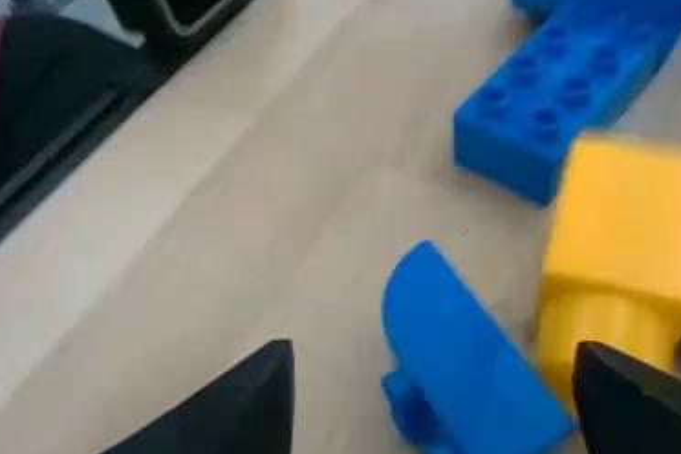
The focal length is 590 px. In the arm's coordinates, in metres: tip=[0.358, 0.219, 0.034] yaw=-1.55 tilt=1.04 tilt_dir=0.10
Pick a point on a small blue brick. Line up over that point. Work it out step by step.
Small blue brick: at (469, 381)
Spot straight below the gripper: (441, 365)
Error right in the image ≈ 0.005 m
Error up in the image ≈ -0.004 m
Image right, in the arm's axes = (cos(yaw), sin(yaw)) = (cos(-1.55), sin(-1.55)) = (0.021, -1.000)
Image up, in the arm's axes = (-sin(yaw), cos(yaw)) = (1.000, 0.021)
Move = error right · image right + error up · image up = 0.005 · (0.021, -1.000) + (-0.004) · (1.000, 0.021) = (-0.004, -0.005) m
Goal = tip + move = (0.358, 0.219) + (-0.004, -0.005) = (0.354, 0.214) m
Distance to move = √((-0.004)² + (-0.005)²) = 0.006 m
Already lined up (within 0.02 m)? 0.006 < 0.02, so yes
